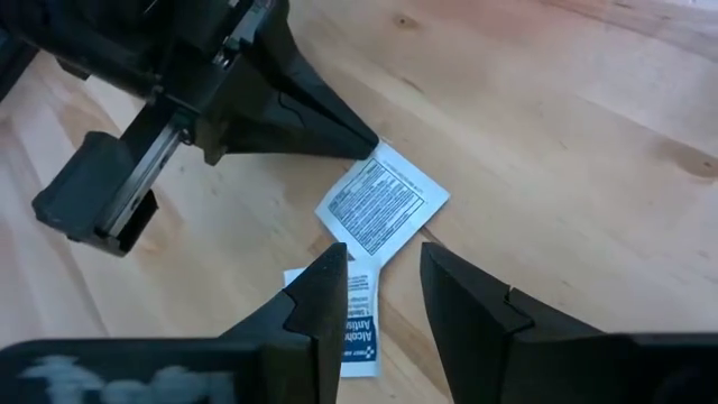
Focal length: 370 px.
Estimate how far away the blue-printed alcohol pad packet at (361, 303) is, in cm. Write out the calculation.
True size ≈ 5.1 cm
Endpoints: (361, 259), (361, 376)
Size in pixels = 376 - 259 = 117 px
Distance = focal length × true size / size in pixels = 370 × 5.1 / 117 = 16.1 cm
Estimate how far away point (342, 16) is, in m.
0.222
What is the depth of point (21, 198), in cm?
32.1
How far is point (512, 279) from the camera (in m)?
0.145
